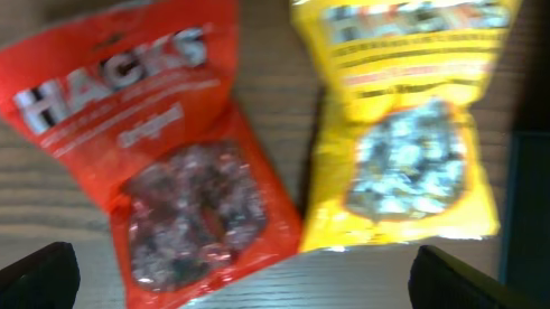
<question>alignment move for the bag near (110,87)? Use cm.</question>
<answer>5.7 cm left and 2.1 cm up</answer>
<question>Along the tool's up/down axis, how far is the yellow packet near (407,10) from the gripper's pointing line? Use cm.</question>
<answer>4.9 cm up</answer>
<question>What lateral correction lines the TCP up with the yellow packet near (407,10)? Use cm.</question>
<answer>8.0 cm right</answer>
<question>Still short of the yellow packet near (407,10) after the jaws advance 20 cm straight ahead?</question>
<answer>no</answer>
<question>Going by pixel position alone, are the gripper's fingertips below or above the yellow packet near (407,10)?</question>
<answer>below</answer>
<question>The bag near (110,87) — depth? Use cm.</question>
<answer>15.9 cm</answer>
